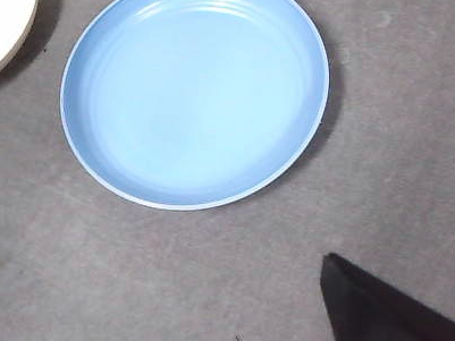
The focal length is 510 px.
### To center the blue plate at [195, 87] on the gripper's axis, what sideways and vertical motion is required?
right by 3.3 cm, down by 2.8 cm

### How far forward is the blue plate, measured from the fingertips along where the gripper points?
28.6 cm

